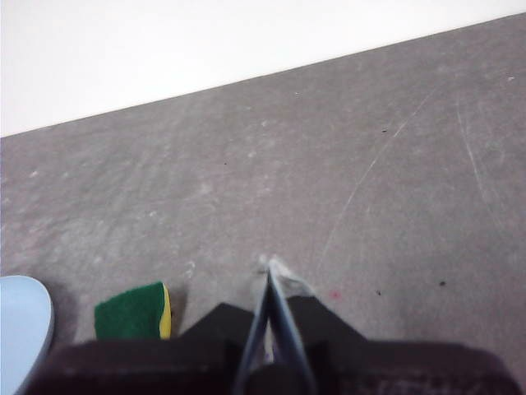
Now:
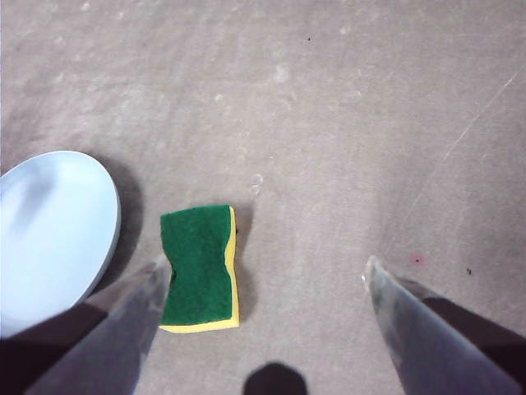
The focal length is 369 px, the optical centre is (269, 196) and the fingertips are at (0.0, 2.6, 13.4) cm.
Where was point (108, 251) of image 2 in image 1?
[38, 355]
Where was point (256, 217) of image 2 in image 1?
[190, 297]
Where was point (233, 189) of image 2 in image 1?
[167, 278]
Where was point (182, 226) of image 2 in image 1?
[116, 309]
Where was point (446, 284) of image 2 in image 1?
[363, 308]
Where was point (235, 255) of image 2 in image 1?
[171, 333]
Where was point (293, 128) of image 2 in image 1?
[219, 222]
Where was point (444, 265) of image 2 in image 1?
[357, 293]
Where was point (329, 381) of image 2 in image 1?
out of view
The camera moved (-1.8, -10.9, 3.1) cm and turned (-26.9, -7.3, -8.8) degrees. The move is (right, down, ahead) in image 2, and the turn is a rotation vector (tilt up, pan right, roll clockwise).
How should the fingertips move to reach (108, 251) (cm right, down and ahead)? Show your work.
Match in image 1: (38, 355)
Lens distortion: small
With the camera's turn undone = (38, 355) rotated by (26.9, 7.3, 8.8) degrees = (104, 141)
Shift in y = 141 - 251 = -110 px
Pixels from centre = 141 - 196 = -55 px
Depth = (focal length · move down - pixels from centre · move ahead) / shift = (369 · (-10.9) - (-55) · 3.1) / (-110) = (-4022.1 - (-170.5)) / (-110) = -3851.6 / (-110) = 35.0 cm
Right of the camera ≈ -15.1 cm
Down from the camera ≈ 5.2 cm
From the fingertips = (right, down, depth) - fingertips = (-15.1, 5.2, 35.0) - (0.0, 2.6, 13.4) = (-15.1, 2.6, 21.6) cm
Is that point where the fingertips would close? no
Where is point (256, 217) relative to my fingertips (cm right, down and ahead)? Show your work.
Match in image 1: (190, 297)
Lens distortion: small
With the camera's turn undone = (190, 297) rotated by (26.9, 7.3, 8.8) degrees = (239, 111)
Shift in y = 111 - 217 = -106 px
Pixels from centre = 111 - 196 = -85 px
Depth = (focal length · move down - pixels from centre · move ahead) / shift = (369 · (-10.9) - (-85) · 3.1) / (-106) = (-4022.1 - (-263.5)) / (-106) = -3758.6 / (-106) = 35.5 cm
Right of the camera = (x - centre x) · depth / focal length = (256 - 269) · 35.5 / 369 = -1.3 cm
Down from the camera = (y - centre y) · depth / focal length = (217 - 196) · 35.5 / 369 = 2.0 cm
From the fingertips = (right, down, depth) - fingertips = (-1.3, 2.0, 35.5) - (0.0, 2.6, 13.4) = (-1.3, -0.6, 22.1) cm
Is that point where the fingertips would close? no
